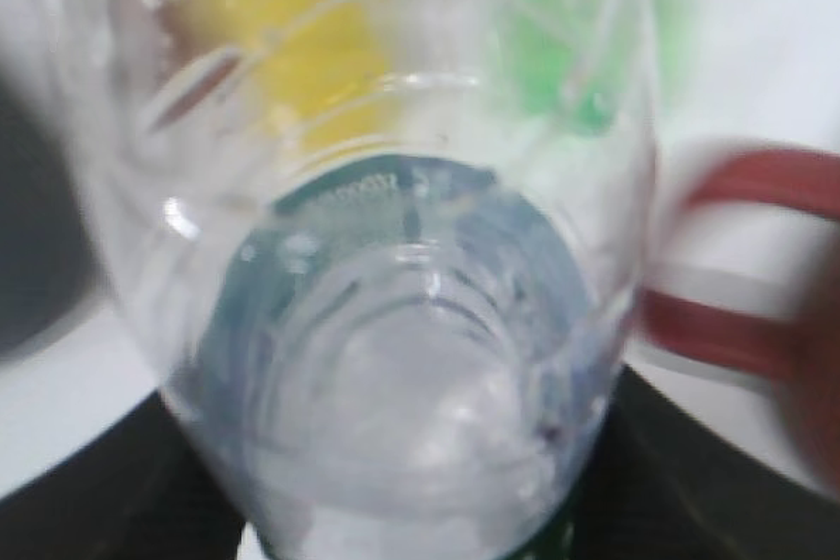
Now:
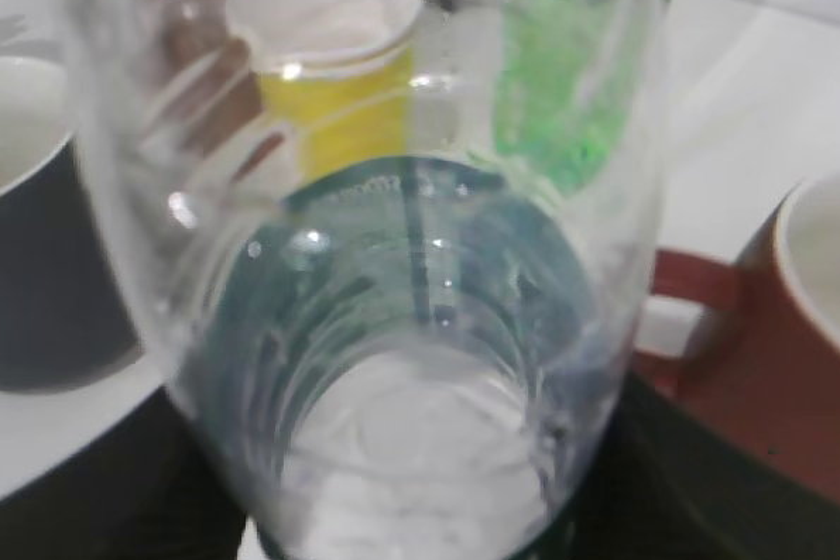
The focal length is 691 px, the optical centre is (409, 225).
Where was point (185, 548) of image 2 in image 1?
on the gripper
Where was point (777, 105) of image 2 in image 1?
[791, 37]
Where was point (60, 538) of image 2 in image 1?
on the gripper
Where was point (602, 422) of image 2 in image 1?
on the gripper
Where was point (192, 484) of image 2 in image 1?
on the gripper
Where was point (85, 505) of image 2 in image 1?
on the gripper
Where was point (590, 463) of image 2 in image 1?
on the gripper
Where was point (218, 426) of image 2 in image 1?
on the gripper
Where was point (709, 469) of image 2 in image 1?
on the gripper
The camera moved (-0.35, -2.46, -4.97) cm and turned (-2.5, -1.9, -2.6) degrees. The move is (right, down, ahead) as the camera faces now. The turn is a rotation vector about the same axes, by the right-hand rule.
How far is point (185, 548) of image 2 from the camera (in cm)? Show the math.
In image 1: it moves with the camera, so can't triangulate
Depth by eye: about 7.8 cm
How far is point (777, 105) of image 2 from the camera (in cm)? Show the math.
In image 1: (791, 37)
Lens distortion: small
Corrected for the turn = (791, 37) rotated by (2.5, 1.9, 2.6) degrees = (836, 19)
Disparity in y = 19 - 105 = -86 px
Pixels from centre = 19 - 225 = -206 px
Depth = (focal length * move down - pixels from centre * move ahead) / disparity = (691 * (-2.46) - (-206) * (-4.97)) / (-86) = (-1699.86 - 1023.82) / (-86) = -2723.68 / (-86) = 31.7 cm
